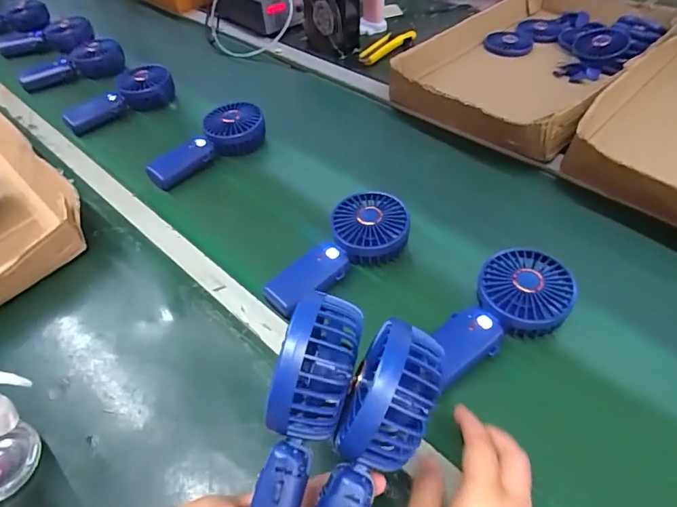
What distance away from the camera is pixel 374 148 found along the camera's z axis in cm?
74.2

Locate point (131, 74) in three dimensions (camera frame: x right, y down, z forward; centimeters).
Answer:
(-33.4, -28.8, 74.4)

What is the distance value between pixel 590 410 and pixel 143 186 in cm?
58.3

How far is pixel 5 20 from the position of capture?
975mm

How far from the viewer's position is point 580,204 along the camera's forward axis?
582mm

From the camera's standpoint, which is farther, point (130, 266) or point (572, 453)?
point (130, 266)

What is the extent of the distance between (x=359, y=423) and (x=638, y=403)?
28.7cm

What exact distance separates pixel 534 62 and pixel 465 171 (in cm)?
35.5

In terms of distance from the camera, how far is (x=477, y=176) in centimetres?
62.9

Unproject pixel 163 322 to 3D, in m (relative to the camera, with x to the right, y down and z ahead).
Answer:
(-0.178, 0.071, 0.468)

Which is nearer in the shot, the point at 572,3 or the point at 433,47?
the point at 433,47

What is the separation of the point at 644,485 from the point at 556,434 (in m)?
0.07

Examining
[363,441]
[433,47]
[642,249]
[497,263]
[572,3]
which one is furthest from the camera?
[572,3]

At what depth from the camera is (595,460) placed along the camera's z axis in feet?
1.23

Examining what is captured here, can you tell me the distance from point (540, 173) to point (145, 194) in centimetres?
53.5

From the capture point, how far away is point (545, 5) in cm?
93.2

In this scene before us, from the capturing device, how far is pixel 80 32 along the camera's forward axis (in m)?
0.89

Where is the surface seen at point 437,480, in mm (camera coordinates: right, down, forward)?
(66, 151, 307)

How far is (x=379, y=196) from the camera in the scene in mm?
539

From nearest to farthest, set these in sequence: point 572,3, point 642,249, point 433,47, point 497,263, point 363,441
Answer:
point 363,441
point 497,263
point 642,249
point 433,47
point 572,3

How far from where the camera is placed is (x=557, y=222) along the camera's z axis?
22.08 inches

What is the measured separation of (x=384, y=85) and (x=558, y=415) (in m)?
0.57

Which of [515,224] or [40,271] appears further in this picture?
[515,224]
